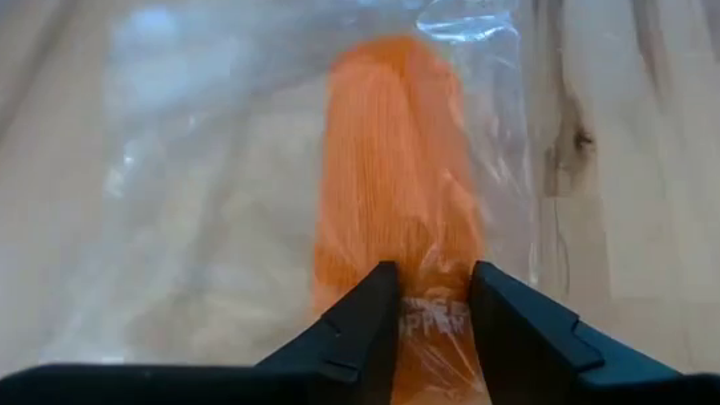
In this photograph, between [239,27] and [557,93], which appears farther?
[239,27]

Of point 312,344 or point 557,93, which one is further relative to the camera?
point 557,93

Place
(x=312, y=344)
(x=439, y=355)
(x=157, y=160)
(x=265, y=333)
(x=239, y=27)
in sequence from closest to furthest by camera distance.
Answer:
(x=312, y=344), (x=439, y=355), (x=265, y=333), (x=157, y=160), (x=239, y=27)

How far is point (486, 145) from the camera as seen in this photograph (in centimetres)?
15.4

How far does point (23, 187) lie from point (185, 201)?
0.077 m

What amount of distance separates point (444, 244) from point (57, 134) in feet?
0.602

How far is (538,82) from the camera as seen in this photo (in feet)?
0.527

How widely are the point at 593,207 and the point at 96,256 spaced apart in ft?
0.589

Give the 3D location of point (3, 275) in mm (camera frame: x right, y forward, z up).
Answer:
(-137, 170, -28)

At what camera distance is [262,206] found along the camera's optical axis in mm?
162

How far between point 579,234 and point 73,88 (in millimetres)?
227

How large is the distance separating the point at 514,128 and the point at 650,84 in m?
0.052

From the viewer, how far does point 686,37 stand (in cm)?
15.6

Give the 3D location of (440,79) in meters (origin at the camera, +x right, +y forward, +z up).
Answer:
(0.025, 0.131, 0.038)

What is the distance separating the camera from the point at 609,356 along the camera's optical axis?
0.191 feet

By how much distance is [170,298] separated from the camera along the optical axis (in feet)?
0.502

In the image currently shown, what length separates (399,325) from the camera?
0.099m

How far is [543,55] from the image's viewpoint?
0.165 metres

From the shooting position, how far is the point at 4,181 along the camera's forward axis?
19.1 centimetres

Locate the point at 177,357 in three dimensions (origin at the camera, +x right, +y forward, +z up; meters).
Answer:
(-0.060, 0.143, -0.051)

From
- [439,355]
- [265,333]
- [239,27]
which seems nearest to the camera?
[439,355]

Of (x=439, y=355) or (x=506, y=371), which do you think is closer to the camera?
(x=506, y=371)

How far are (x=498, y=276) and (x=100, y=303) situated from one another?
14.1 cm
